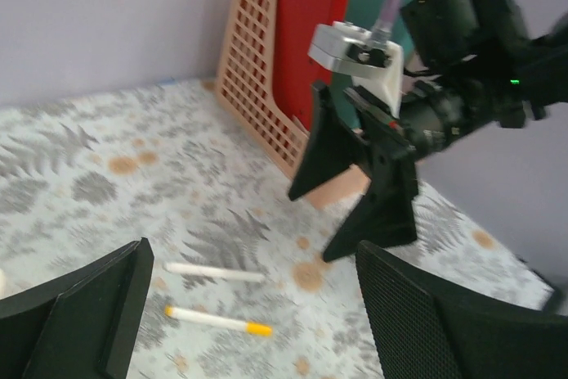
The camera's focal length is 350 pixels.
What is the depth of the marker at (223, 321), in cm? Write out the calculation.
Actual span ≈ 12.3 cm
Edge pixels: (165, 310), (271, 331)
Apparent span = sqrt((271 - 165)^2 + (331 - 310)^2) = 108 px
Distance from the camera = focal length * actual span / apparent span = 350 * 12.3 / 108 = 39.9 cm
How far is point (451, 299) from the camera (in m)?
0.08
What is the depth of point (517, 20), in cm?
25.1
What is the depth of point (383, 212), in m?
0.27
